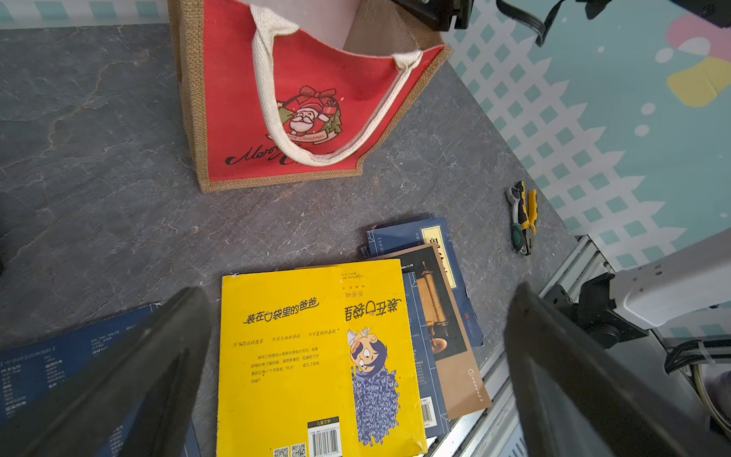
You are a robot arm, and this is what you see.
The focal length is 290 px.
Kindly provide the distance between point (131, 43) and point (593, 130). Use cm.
Approximately 84.5 centimeters.
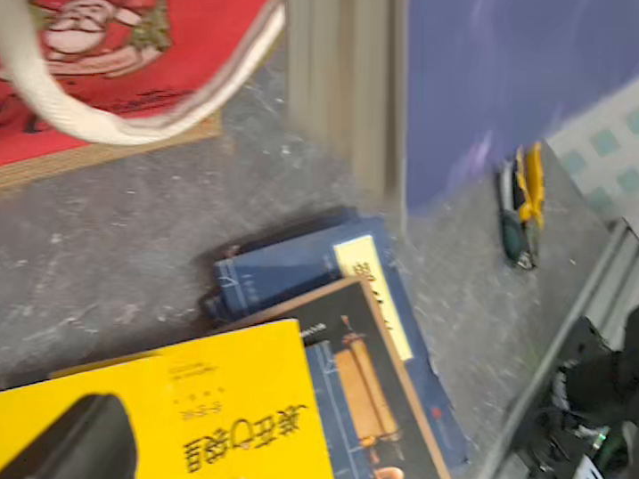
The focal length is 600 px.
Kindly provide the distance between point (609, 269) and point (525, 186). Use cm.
Approximately 16.8 centimeters.
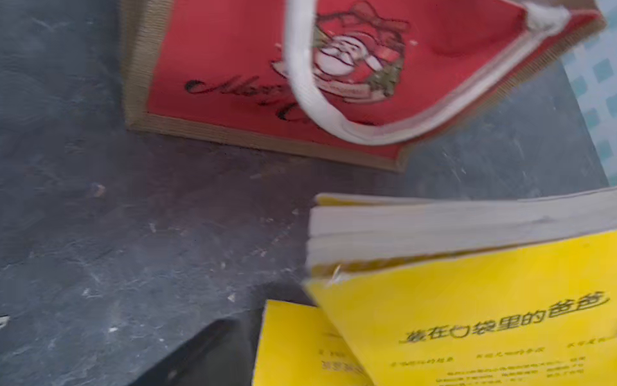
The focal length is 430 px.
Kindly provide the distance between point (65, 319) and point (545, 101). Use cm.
Approximately 70.6 centimeters.
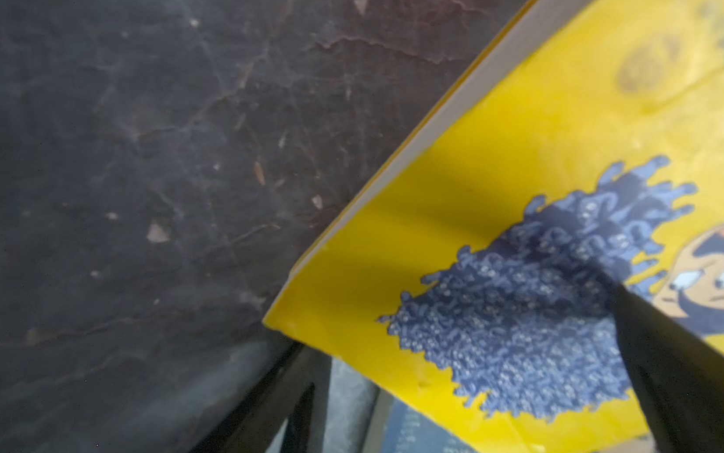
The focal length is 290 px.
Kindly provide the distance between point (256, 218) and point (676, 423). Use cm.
Approximately 12.5 centimeters.
